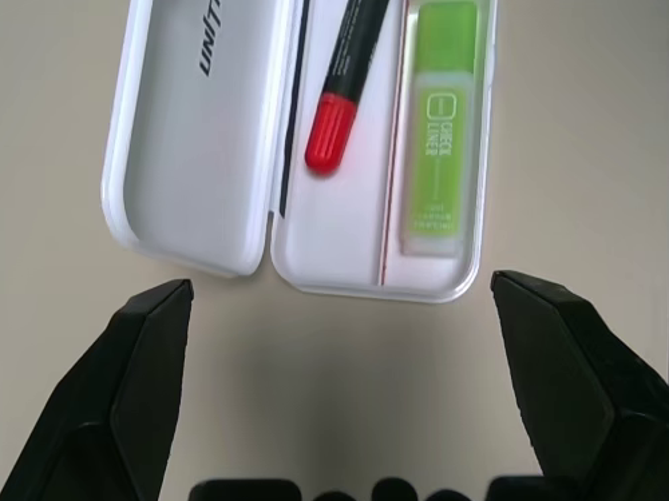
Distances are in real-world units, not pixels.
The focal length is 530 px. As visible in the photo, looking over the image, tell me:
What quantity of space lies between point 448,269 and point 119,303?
0.151m

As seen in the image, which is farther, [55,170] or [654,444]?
[55,170]

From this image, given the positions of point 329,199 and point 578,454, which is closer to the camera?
point 578,454

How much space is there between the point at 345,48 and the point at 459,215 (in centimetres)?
9.0

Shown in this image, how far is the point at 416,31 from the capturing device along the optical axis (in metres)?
0.242

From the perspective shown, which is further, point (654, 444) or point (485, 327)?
point (485, 327)

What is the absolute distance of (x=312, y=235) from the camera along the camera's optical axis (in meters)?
0.233

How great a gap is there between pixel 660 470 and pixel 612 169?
0.177 m

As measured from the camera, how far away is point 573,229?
22.0 cm

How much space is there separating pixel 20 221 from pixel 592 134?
270mm

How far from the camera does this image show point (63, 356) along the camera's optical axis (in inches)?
9.49

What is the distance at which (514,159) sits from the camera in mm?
230

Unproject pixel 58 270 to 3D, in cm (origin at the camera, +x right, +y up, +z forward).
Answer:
(-13.6, -1.0, 25.1)

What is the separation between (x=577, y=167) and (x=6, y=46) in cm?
29.8

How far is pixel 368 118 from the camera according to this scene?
0.241 metres

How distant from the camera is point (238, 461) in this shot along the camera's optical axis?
21.8 cm

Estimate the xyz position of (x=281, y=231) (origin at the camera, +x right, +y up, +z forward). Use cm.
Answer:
(-2.3, 0.8, 23.2)

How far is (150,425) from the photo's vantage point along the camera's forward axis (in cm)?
9.2

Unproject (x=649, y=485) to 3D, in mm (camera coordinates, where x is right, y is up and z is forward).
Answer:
(44, -33, 74)

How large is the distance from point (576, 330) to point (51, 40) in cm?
29.9

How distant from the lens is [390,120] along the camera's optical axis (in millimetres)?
240
